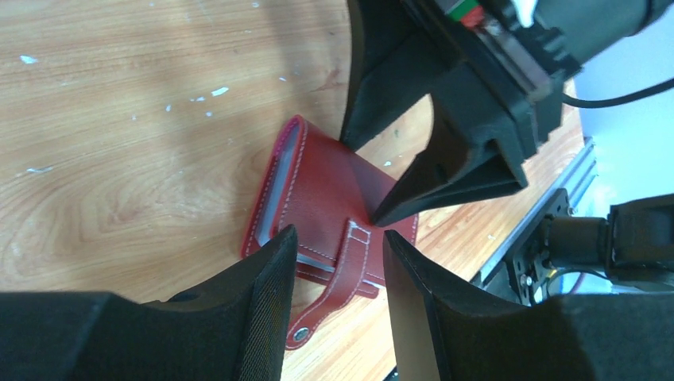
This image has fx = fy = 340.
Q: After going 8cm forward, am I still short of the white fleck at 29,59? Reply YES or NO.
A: NO
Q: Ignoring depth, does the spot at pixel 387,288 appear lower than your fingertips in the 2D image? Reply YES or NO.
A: YES
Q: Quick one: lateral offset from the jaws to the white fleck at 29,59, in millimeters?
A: left by 114mm
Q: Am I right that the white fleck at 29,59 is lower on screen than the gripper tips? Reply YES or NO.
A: NO
